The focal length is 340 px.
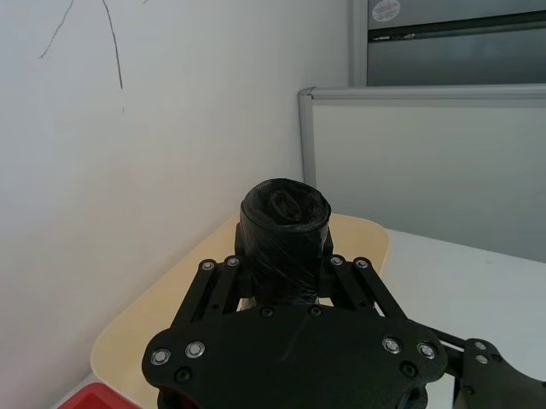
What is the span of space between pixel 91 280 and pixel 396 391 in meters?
0.388

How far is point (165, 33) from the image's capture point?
0.382 m

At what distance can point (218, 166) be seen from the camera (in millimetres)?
525

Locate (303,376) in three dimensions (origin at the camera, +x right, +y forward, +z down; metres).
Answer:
(0.009, 0.093, 0.047)

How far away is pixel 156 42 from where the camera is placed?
37.4 cm

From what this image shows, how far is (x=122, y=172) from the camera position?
38.4 centimetres

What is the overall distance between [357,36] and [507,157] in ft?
1.583

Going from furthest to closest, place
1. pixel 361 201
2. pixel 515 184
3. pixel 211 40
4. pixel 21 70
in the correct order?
pixel 361 201
pixel 515 184
pixel 211 40
pixel 21 70

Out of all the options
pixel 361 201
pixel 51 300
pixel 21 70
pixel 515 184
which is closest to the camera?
pixel 21 70

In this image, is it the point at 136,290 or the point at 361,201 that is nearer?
the point at 136,290

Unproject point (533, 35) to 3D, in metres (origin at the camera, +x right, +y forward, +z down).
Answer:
(0.546, 0.696, -0.357)

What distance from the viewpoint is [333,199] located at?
75.7 centimetres

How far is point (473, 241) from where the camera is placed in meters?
0.661

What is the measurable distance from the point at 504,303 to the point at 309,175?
0.440m

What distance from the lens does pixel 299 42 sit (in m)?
0.647

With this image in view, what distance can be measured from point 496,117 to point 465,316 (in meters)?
0.338

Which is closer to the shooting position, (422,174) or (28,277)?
(28,277)

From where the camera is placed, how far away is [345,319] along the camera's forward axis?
0.112 meters

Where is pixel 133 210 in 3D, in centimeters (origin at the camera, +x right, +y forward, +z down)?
(-17.1, 41.2, 0.5)

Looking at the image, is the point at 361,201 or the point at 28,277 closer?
the point at 28,277

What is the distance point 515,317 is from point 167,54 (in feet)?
1.820

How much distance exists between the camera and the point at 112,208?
1.264 feet

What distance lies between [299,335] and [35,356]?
376mm
